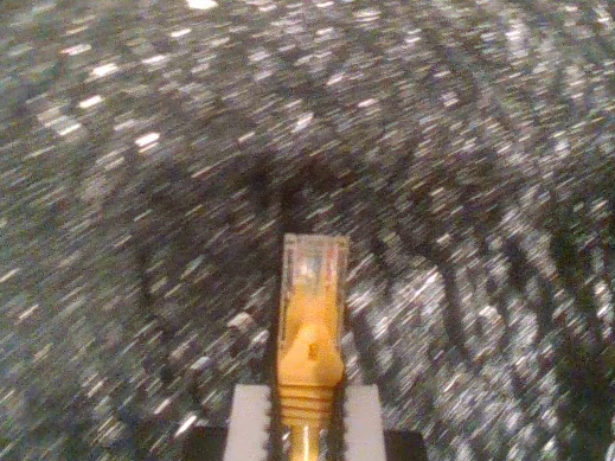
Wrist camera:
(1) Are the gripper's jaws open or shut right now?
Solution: The gripper is closed around what it is holding.
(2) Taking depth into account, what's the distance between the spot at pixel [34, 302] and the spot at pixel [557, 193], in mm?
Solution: 141
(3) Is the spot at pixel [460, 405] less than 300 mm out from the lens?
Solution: Yes.
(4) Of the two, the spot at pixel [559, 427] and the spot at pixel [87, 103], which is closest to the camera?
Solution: spot at pixel [87, 103]
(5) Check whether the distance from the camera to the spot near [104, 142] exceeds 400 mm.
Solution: No.
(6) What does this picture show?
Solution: A gripper holds a yellow cable with a clear plastic network-style plug in front of a dark, glittery-looking surface.
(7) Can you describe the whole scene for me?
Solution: At the bottom of the view, a gripper with pale jaws and dark ridged inner edges holds a yellow cable by its boot, with the clear plug pointing up the picture. Behind it, a dark surface covered in bright, streaky flecks fills the rest of the view. The photo is grainy and the background looks smeared by motion.
